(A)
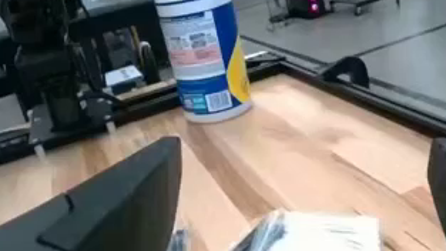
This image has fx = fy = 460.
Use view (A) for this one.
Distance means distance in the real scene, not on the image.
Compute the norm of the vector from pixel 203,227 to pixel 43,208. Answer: approx. 0.388m
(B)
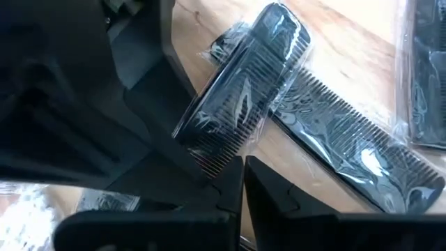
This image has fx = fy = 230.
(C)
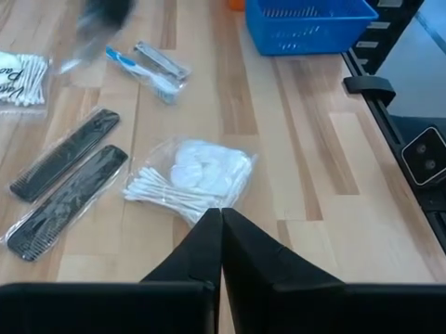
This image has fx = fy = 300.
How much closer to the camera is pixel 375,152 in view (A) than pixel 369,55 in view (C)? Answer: 0.184m
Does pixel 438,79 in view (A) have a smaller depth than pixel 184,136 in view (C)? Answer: no
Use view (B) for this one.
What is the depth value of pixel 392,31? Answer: approx. 0.118m
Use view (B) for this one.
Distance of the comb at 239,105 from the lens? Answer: approx. 0.124m
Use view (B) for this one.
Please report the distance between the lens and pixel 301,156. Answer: approx. 0.117m
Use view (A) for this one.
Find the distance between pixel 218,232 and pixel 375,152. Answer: approx. 0.197m
